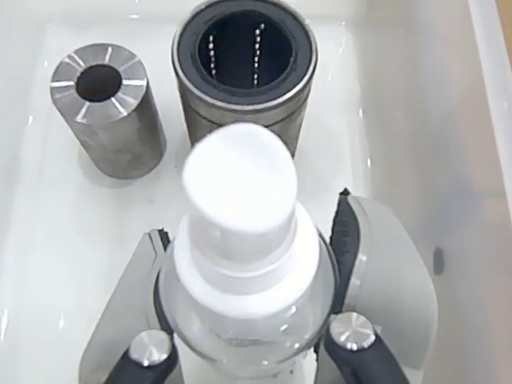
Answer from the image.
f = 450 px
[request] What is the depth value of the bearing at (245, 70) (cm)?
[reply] 18.8
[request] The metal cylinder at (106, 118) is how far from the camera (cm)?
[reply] 17.2
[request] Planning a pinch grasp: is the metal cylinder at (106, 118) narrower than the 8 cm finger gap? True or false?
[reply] true
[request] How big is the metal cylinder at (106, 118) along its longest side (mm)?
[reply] 60
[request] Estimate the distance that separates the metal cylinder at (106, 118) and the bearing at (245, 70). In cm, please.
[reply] 6.0
